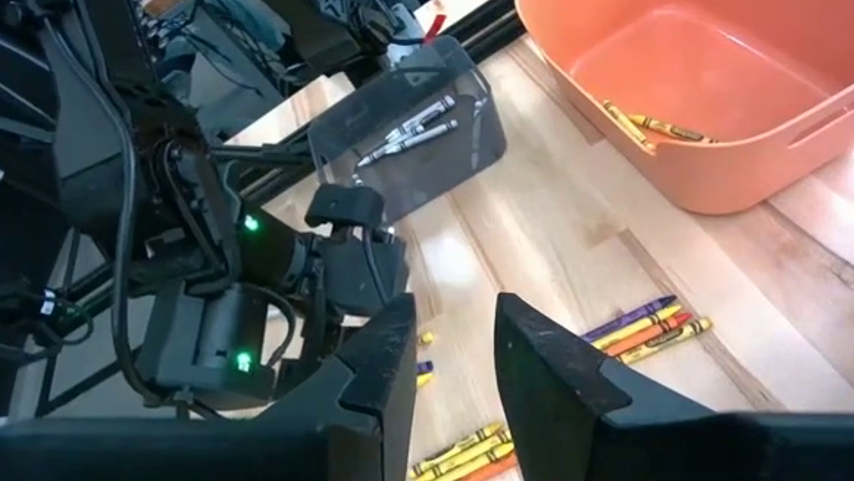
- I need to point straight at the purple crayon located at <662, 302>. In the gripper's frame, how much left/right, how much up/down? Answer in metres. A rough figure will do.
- 0.18 metres to the right, 0.12 metres down
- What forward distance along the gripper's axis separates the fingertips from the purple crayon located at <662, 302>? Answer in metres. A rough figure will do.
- Approximately 0.23 metres
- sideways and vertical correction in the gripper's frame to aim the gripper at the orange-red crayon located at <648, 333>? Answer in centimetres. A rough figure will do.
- 16 centimetres to the right, 14 centimetres down
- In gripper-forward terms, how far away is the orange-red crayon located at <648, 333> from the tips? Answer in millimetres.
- Approximately 213 millimetres
